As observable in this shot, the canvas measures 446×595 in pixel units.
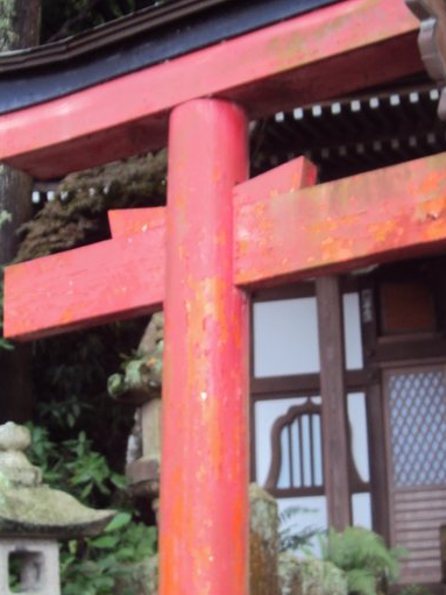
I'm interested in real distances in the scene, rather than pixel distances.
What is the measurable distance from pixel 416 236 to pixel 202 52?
4.13ft

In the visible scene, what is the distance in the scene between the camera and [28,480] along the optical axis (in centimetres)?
469

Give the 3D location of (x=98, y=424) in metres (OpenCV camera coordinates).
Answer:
(-1.31, 1.34, 11.64)

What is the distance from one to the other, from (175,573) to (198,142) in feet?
5.76

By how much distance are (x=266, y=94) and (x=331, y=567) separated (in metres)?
2.27

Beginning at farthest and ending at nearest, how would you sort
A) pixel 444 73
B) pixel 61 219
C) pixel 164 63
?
pixel 61 219
pixel 164 63
pixel 444 73

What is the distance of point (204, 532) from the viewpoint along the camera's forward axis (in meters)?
4.09

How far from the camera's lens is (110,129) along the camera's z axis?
4.97 metres

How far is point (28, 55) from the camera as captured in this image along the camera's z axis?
513cm

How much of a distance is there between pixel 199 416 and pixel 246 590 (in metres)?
0.69

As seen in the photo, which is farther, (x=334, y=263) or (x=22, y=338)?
(x=22, y=338)

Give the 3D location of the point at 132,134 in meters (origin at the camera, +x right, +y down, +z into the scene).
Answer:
(-0.40, -0.72, 5.01)

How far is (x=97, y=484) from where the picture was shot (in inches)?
248

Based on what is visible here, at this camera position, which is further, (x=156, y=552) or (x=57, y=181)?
(x=57, y=181)

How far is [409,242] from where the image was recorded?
4.19 meters

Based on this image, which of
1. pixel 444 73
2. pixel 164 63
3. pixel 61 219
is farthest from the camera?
pixel 61 219

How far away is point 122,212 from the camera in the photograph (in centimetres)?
493

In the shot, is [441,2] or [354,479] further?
[354,479]

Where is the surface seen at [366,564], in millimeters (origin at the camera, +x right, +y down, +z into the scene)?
(759, 1412, 5792)

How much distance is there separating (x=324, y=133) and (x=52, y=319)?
4.13 meters

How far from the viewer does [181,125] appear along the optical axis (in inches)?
186

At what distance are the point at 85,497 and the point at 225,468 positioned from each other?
207cm

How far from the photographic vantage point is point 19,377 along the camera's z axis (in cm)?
763
